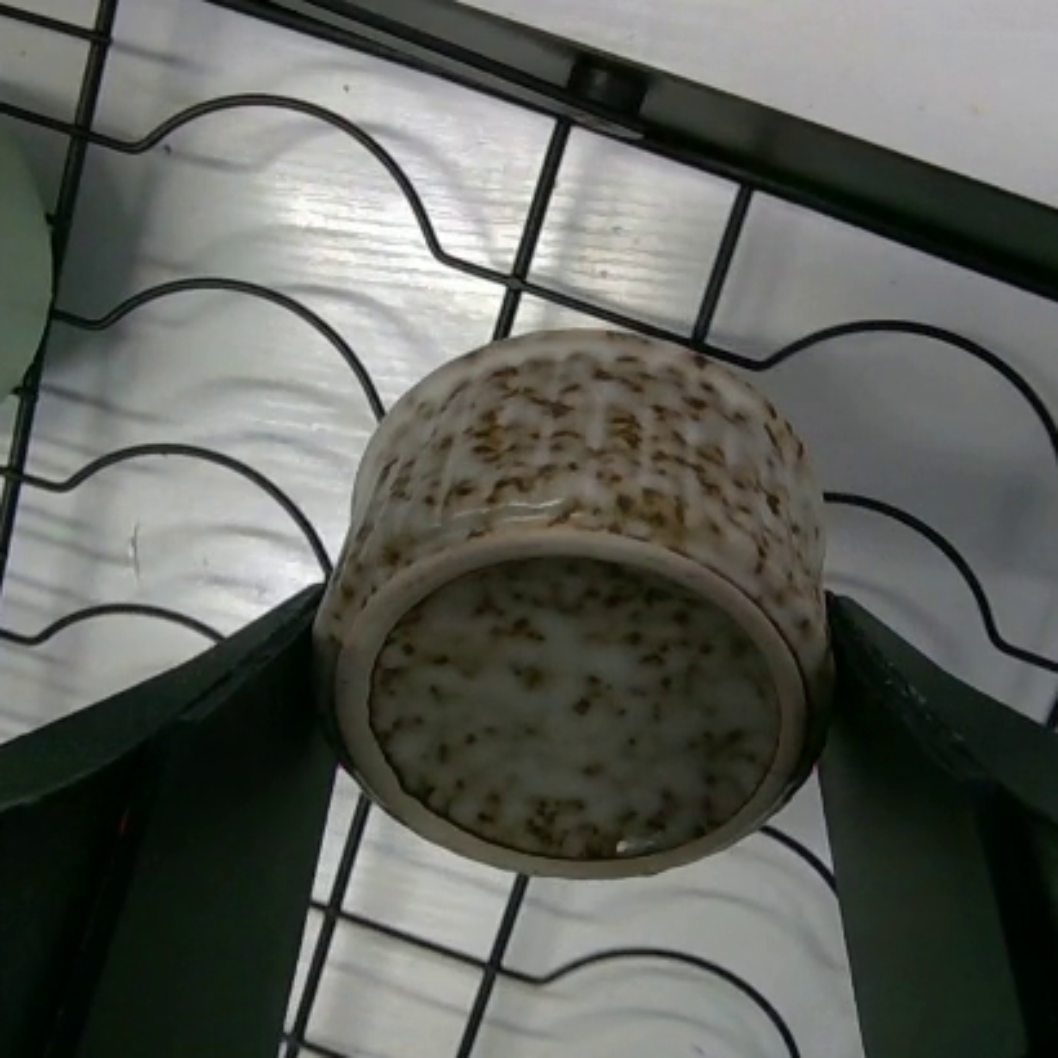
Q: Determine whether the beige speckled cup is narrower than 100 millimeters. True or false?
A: True
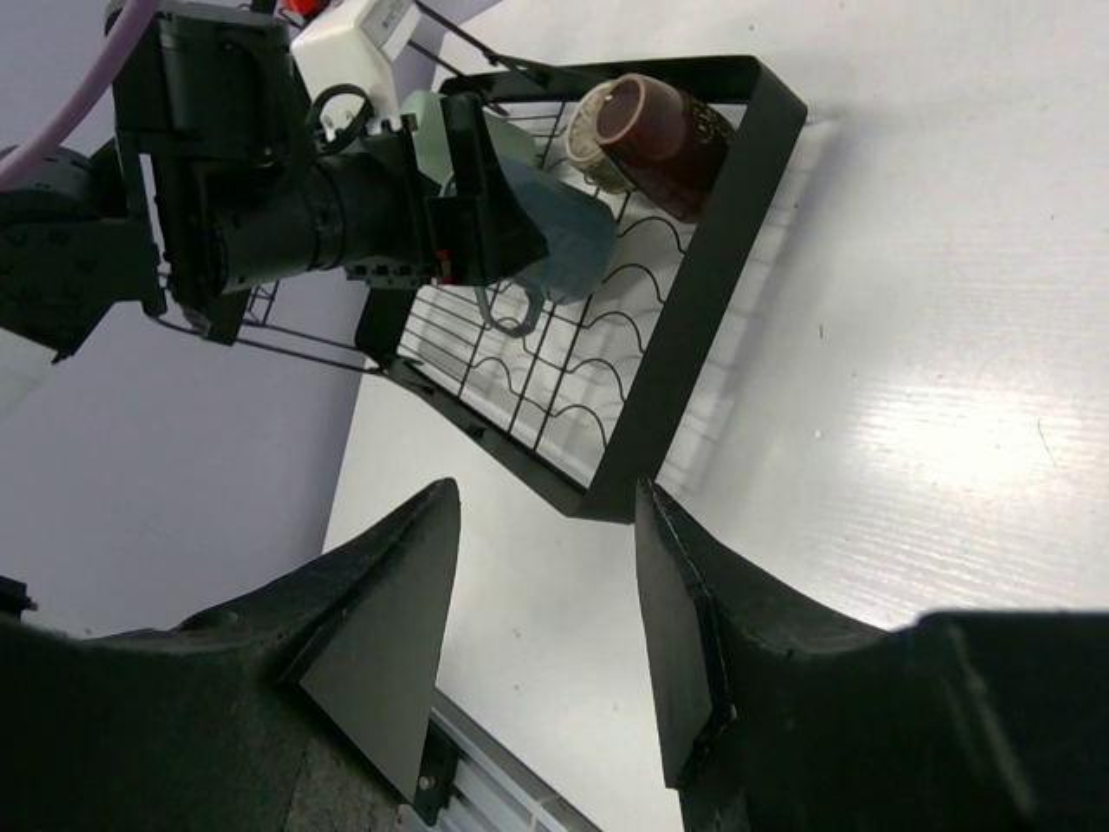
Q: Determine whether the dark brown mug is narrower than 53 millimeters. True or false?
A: False
